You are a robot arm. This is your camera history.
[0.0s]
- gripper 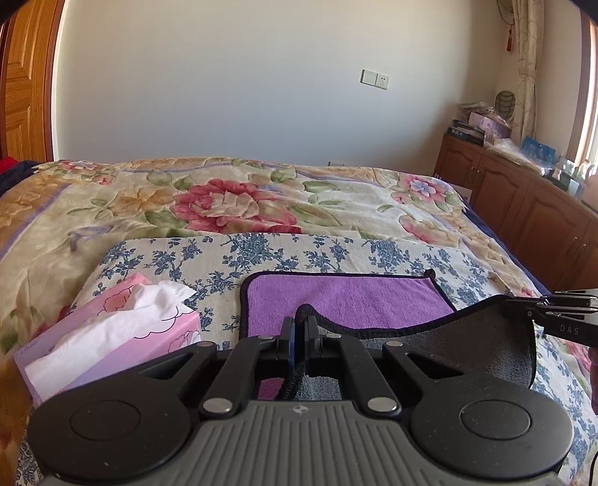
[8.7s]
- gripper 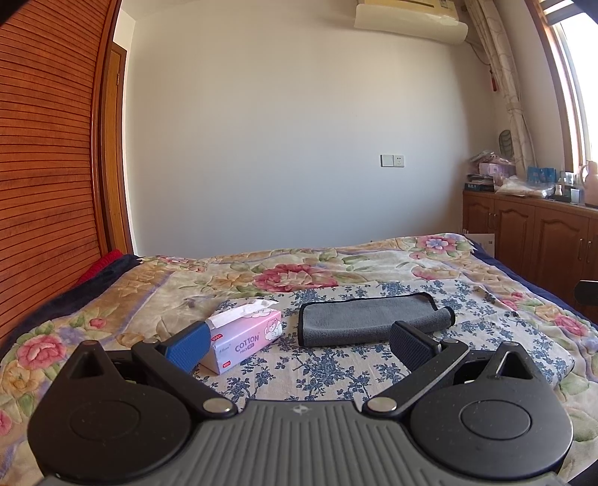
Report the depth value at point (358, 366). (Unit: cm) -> roughly 40 centimetres
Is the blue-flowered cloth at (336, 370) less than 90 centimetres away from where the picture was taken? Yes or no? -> yes
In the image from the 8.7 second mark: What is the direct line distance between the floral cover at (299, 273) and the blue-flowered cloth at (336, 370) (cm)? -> roughly 55 centimetres
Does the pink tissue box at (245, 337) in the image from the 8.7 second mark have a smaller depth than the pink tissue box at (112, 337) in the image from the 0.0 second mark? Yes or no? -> no
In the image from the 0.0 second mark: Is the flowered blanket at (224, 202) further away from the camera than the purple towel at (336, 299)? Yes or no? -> yes
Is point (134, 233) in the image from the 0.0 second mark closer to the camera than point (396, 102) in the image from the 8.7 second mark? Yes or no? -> yes
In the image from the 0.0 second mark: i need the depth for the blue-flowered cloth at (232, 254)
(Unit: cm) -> roughly 38 centimetres
